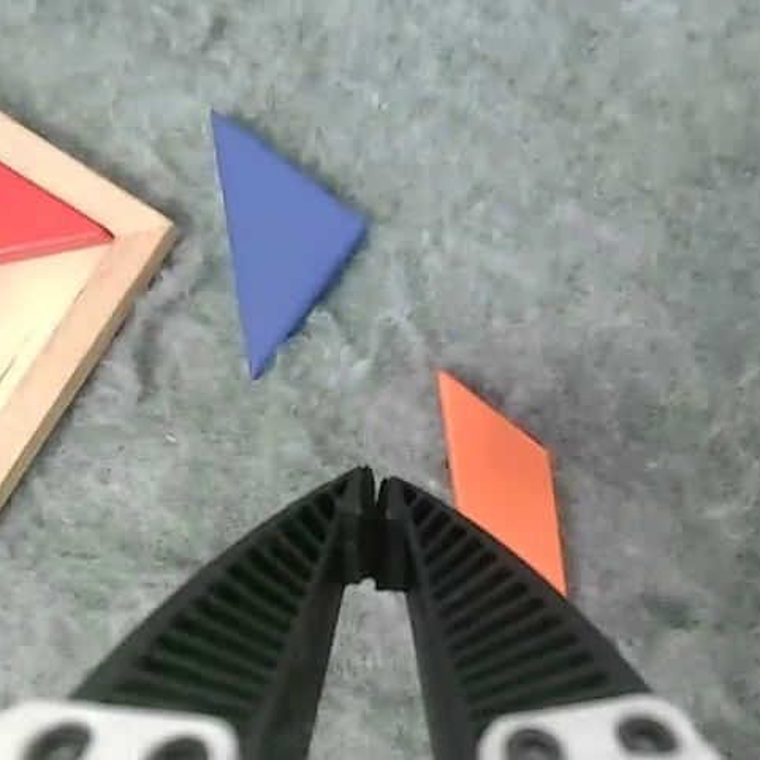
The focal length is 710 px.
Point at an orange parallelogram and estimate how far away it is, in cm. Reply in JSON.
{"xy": [501, 475], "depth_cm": 18.3}
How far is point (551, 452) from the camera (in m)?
0.191
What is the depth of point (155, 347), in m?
0.181
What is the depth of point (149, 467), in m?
0.182
